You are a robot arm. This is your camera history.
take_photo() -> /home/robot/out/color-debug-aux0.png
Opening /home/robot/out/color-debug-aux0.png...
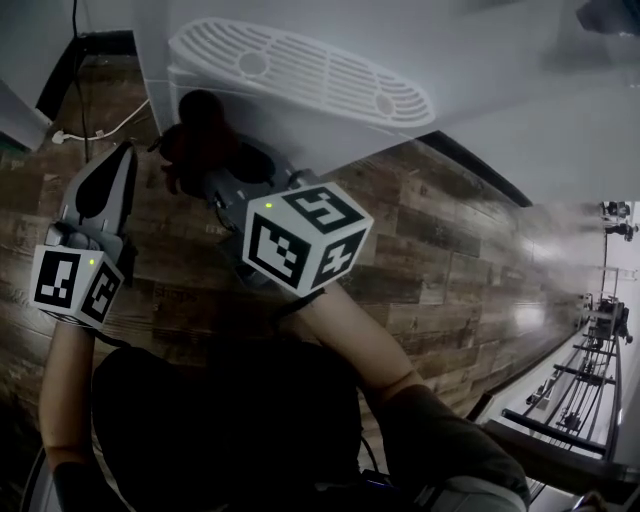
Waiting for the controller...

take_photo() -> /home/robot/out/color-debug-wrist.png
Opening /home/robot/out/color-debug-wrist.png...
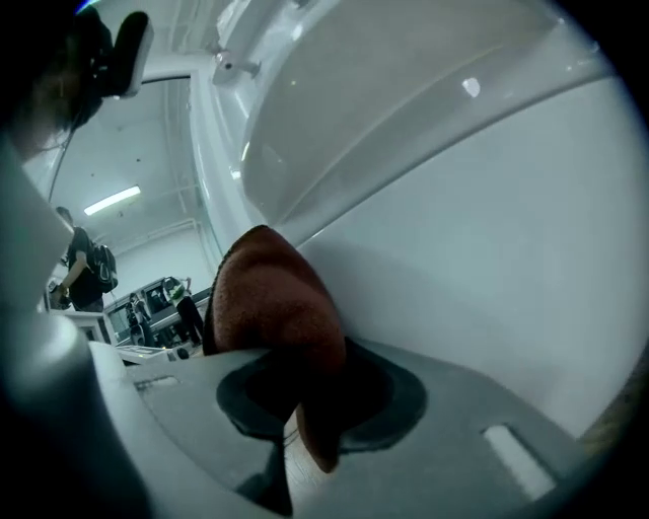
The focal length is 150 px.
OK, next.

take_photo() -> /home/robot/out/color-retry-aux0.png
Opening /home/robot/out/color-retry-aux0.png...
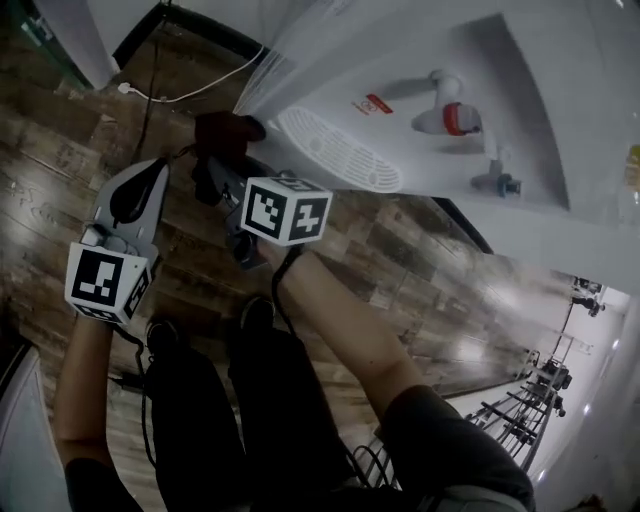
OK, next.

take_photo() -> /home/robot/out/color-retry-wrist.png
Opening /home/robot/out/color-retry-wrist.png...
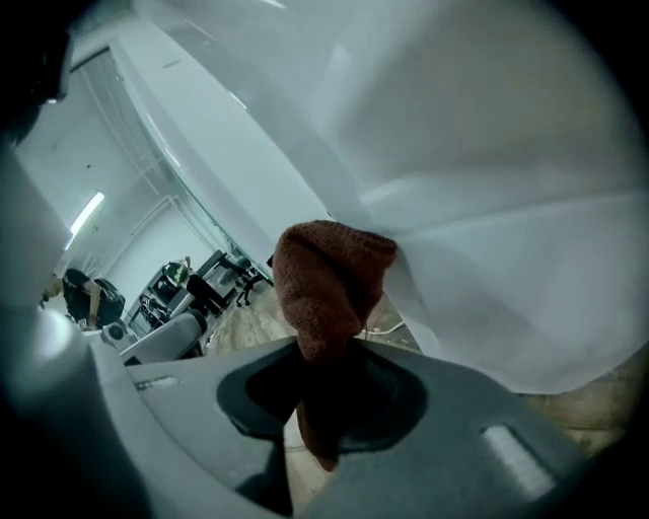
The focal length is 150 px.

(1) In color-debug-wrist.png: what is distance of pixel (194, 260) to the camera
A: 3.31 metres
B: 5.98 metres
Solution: A: 3.31 metres
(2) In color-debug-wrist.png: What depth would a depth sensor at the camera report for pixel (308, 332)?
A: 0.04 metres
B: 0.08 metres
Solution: B: 0.08 metres
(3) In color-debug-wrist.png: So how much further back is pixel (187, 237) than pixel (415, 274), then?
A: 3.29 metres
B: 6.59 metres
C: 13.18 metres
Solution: A: 3.29 metres
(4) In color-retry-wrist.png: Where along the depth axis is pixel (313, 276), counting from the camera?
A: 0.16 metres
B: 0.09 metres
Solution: B: 0.09 metres
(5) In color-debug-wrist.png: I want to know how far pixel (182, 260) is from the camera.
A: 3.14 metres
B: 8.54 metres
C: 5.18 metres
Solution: A: 3.14 metres
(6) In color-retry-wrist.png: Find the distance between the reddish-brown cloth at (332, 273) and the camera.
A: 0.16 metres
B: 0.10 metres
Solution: B: 0.10 metres
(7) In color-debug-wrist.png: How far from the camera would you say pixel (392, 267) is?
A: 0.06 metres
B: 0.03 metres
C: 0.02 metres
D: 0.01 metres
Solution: A: 0.06 metres
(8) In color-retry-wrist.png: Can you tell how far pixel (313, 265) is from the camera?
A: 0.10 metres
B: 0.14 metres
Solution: A: 0.10 metres
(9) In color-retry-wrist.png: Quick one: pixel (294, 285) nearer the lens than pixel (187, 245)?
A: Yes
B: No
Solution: A: Yes
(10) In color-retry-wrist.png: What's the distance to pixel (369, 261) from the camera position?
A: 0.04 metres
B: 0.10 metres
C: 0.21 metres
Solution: B: 0.10 metres
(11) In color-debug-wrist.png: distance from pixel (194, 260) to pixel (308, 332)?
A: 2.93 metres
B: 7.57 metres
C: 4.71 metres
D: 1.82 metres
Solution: C: 4.71 metres
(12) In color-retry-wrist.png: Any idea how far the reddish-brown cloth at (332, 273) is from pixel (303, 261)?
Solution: 0.02 metres
